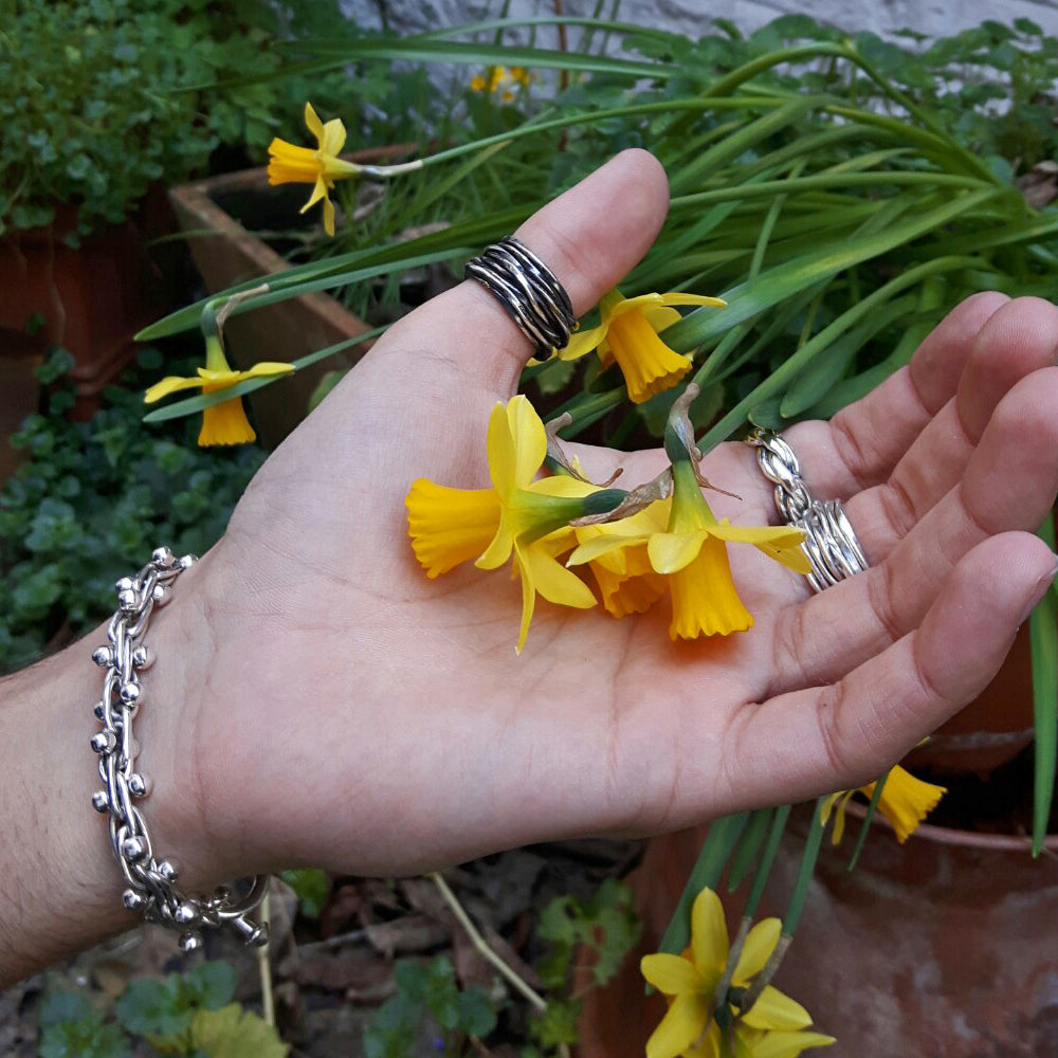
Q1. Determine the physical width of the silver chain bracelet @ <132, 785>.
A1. About 0.010 meters

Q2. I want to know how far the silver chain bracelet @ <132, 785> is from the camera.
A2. About 0.281 meters

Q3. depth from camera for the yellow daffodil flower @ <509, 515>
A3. About 0.258 meters

